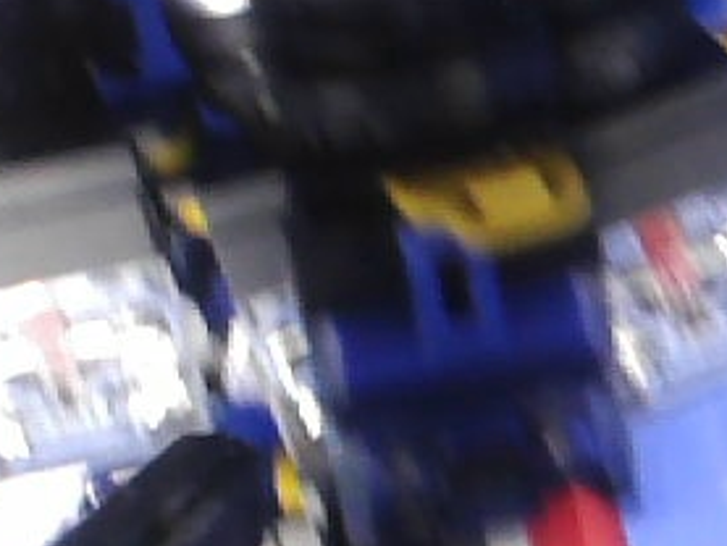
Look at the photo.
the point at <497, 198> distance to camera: 138 millimeters
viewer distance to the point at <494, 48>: 141 millimeters
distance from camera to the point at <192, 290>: 159 millimeters
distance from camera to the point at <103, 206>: 153 millimeters
